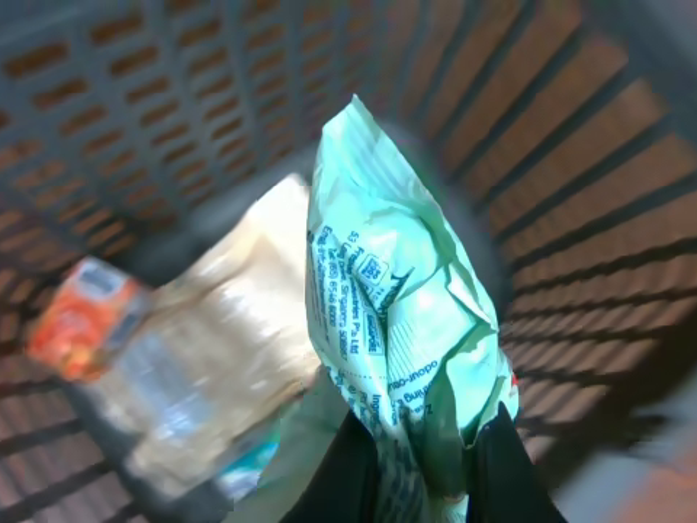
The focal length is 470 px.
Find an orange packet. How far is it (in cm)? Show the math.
Location: (95, 313)
Opposite edges: (57, 369), (122, 271)
Span in the image = √((122 - 57)² + (369 - 271)²) = 118 px
Actual span ≈ 7.8 cm
Depth = focal length × actual span / span in the image = 470 × 7.8 / 118 = 31.1 cm
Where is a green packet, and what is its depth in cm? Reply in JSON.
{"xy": [401, 313], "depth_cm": 7.8}
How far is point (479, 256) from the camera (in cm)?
45.5
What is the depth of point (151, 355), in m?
0.34
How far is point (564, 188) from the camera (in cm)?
35.3
